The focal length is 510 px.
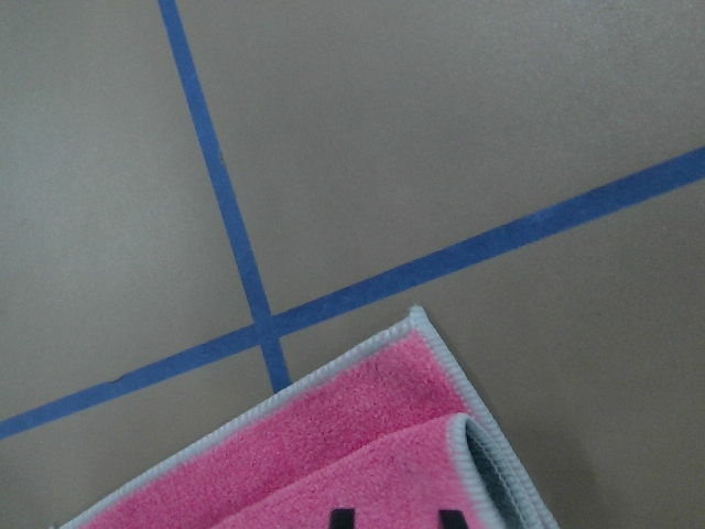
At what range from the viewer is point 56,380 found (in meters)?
0.280

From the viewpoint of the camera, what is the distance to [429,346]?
0.197 m

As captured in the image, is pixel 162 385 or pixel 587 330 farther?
pixel 162 385

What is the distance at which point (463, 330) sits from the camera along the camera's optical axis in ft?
0.645

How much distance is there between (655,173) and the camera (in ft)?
0.572

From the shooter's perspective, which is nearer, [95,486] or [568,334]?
[568,334]

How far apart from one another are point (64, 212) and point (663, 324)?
294 mm

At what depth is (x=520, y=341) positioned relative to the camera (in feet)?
0.618

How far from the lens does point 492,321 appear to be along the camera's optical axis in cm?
19.2

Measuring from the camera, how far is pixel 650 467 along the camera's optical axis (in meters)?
0.170

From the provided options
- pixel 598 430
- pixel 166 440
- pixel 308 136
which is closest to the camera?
pixel 598 430

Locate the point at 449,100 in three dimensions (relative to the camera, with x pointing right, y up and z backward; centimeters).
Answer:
(3.9, 6.5, -20.3)

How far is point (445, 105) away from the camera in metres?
0.204

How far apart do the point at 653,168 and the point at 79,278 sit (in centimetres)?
27.6

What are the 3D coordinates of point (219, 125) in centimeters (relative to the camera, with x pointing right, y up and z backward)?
(-6.4, 6.7, -24.6)

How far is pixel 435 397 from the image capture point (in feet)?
0.636

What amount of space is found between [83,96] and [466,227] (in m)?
0.228

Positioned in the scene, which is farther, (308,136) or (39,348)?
(39,348)

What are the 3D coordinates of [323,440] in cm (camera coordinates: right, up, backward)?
(-1.2, -7.4, -21.3)

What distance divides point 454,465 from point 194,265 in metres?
0.150

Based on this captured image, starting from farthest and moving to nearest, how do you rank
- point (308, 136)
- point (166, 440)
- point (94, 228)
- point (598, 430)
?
point (94, 228), point (166, 440), point (308, 136), point (598, 430)

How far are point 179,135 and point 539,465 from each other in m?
0.219

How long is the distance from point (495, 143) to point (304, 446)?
14.7cm
